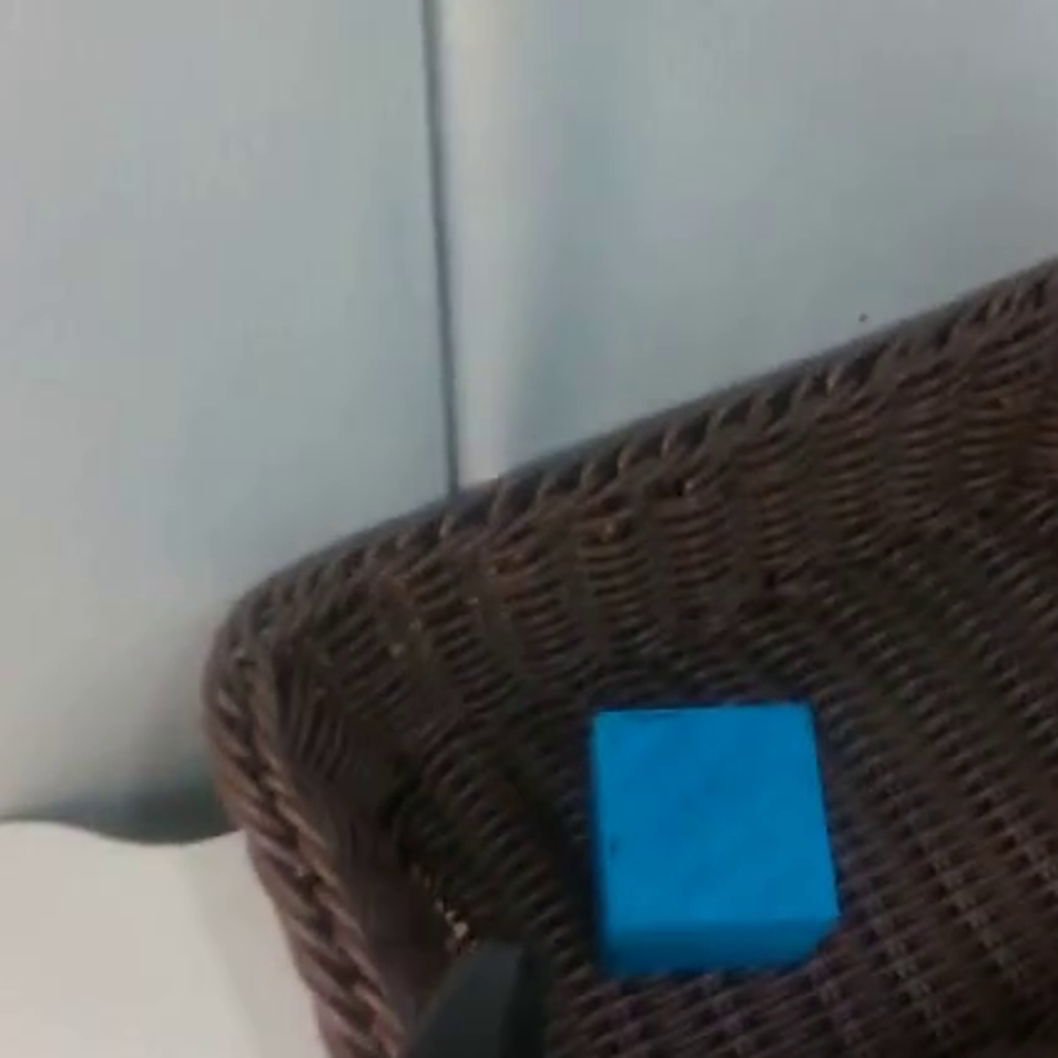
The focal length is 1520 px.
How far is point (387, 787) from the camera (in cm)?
37.8
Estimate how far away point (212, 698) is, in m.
0.334
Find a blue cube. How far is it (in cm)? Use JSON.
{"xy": [713, 847], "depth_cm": 32.4}
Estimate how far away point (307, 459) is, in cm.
31.9
